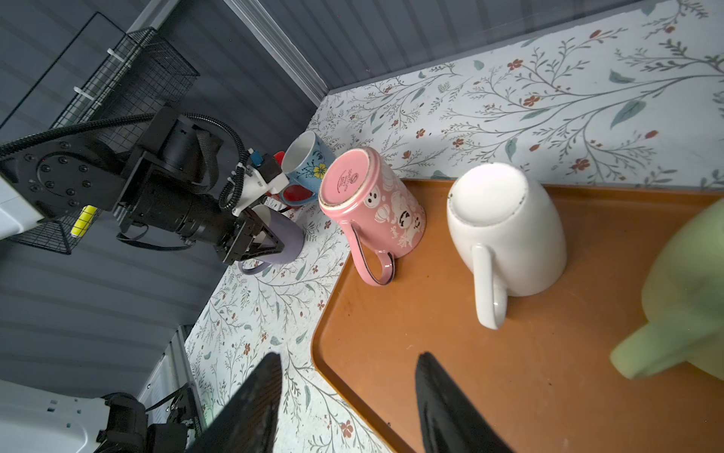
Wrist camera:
[request] To approach the blue mug at pixel (307, 161) from its side facing away from the gripper, should you come in from the left or right, in the camera's view?
1. left
2. right
[reply] 1.
[request] Would the orange tray at pixel (536, 375) mostly fit inside a crop of the image's left half?
1. yes
2. no
[reply] 2.
[request] Ignoring the half of the frame that the part of the orange tray at pixel (536, 375) is missing from, which half remains to look at, right or left?
1. right
2. left
[reply] 1.
